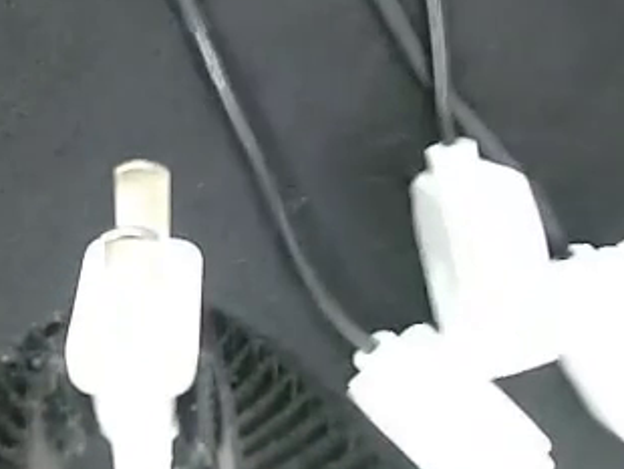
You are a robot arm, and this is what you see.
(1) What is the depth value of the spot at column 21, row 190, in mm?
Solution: It's roughly 205 mm from the lens.
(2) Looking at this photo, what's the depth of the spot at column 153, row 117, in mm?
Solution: Somewhere near 209 mm.
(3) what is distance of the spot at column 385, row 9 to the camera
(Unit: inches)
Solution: Roughly 8.5 in.
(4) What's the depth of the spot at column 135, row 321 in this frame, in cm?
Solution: Close to 11.7 cm.
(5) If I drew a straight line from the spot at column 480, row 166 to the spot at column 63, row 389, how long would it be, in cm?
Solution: Roughly 13.2 cm.
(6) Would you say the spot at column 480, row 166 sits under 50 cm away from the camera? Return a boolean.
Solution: True
